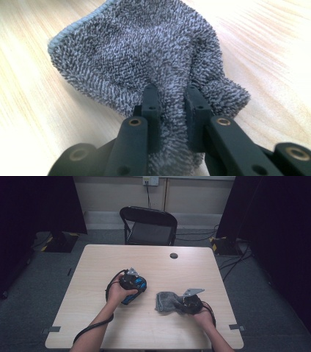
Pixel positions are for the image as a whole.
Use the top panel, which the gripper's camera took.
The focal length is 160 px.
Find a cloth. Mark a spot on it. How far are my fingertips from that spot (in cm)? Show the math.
Where the fingertips would meet: at (168, 97), depth ≈ 11.2 cm
Cloth: at (139, 55), depth ≈ 10.9 cm
Ahead = object depth − fingertip depth = 10.9 − 11.2 = -0.3 cm
Right of the fingertips ≈ -1.9 cm
Down from the fingertips ≈ -2.9 cm
Distance = √(ahead² + right² + down²) = √((-0.3)² + (-1.9)² + (-2.9)²) = 3.5 cm
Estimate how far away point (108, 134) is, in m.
0.114
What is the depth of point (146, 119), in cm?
7.3
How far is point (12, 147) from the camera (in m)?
0.115
